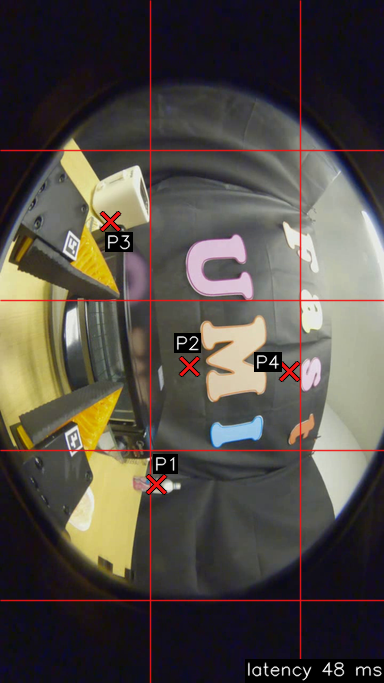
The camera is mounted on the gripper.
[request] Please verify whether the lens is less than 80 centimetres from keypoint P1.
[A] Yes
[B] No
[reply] A
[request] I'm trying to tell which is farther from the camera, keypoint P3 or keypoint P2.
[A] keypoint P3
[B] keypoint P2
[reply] B
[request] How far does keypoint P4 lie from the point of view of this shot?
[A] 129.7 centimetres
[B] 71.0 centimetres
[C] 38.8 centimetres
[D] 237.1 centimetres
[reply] B
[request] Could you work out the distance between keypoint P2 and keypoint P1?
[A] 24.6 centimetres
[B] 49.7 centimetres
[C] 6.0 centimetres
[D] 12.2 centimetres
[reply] B
